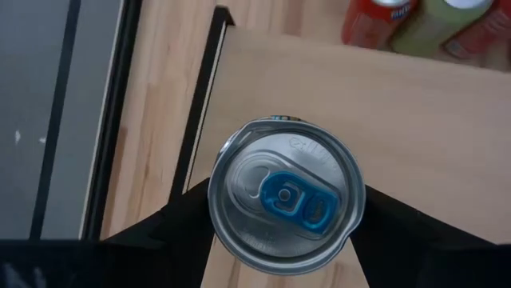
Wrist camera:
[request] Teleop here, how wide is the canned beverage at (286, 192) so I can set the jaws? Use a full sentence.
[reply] The canned beverage at (286, 192) measures 4.9cm across.
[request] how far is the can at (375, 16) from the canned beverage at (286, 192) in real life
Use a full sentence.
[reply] The estimated distance from the can at (375, 16) to the canned beverage at (286, 192) is 26.1cm.
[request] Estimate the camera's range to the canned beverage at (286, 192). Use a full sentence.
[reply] The camera sees the canned beverage at (286, 192) at a depth of 8.3cm.
